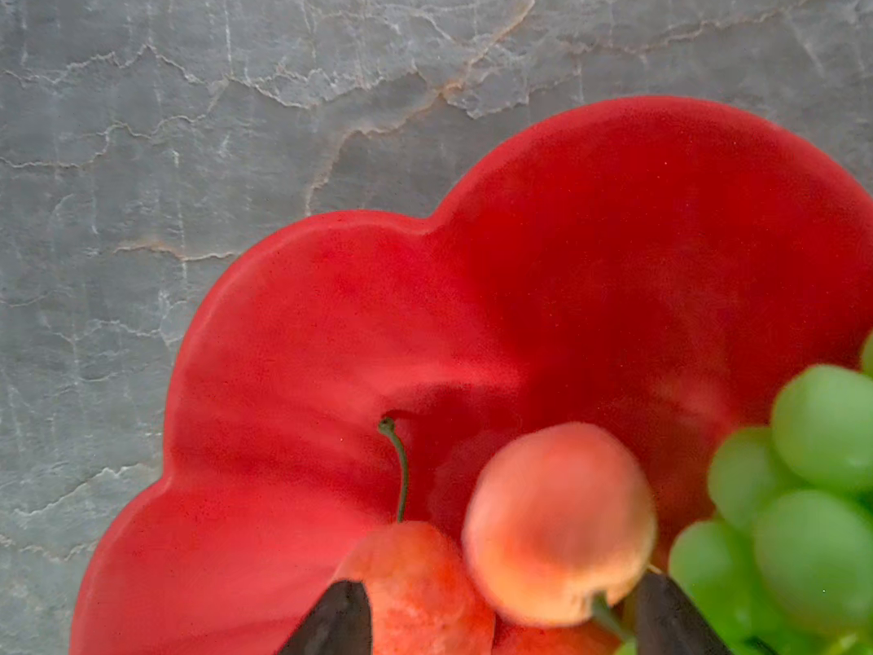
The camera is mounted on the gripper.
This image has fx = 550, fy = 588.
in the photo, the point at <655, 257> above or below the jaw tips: above
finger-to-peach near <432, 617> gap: 1.1in
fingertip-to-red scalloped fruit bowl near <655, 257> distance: 2.8in
